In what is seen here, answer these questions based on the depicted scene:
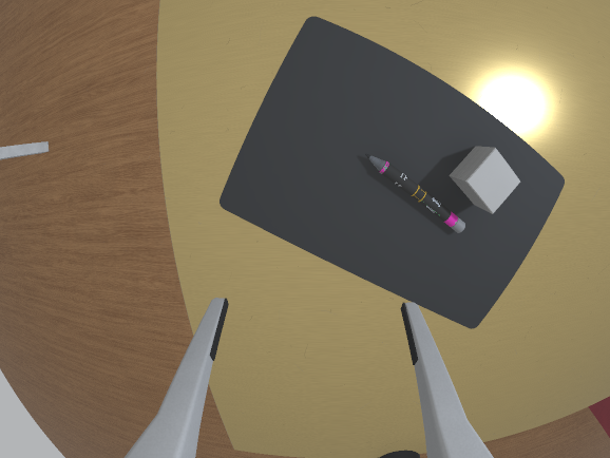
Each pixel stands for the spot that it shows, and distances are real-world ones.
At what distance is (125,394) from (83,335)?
51.8 centimetres

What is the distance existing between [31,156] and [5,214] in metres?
0.62

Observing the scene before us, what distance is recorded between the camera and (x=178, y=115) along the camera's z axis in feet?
0.96

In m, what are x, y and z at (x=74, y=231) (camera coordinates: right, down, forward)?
(-1.236, 0.018, 1.245)

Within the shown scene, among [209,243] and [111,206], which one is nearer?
[209,243]

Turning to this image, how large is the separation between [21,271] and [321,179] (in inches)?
94.08

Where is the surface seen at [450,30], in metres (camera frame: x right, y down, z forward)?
(0.153, -0.211, 0.236)

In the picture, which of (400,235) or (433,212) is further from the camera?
(400,235)

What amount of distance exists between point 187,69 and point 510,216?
40.4 cm

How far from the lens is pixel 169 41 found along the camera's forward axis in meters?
0.27

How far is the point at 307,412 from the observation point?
15.74 inches

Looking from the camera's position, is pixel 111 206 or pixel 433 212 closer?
pixel 433 212

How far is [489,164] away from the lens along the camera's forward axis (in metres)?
0.23

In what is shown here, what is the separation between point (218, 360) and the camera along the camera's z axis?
38.5cm

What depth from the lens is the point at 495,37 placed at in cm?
22.9

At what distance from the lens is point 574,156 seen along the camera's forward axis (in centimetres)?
25.2

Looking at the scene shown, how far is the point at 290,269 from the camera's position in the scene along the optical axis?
13.01 inches
